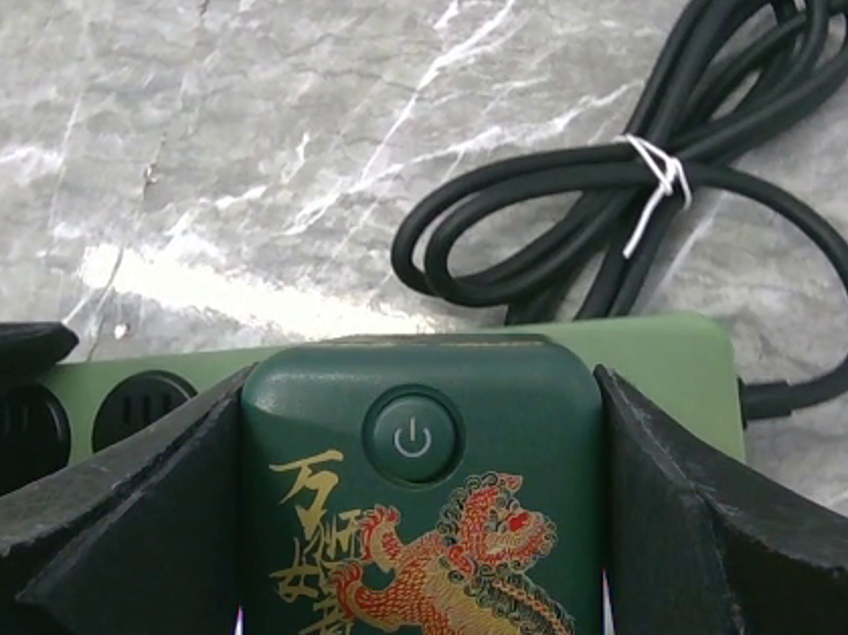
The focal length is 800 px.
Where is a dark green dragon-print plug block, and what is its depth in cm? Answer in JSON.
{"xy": [424, 472], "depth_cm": 11.6}
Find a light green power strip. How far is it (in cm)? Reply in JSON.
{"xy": [674, 356], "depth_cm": 19.4}
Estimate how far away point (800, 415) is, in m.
0.242
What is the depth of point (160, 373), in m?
0.225
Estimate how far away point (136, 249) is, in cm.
27.7
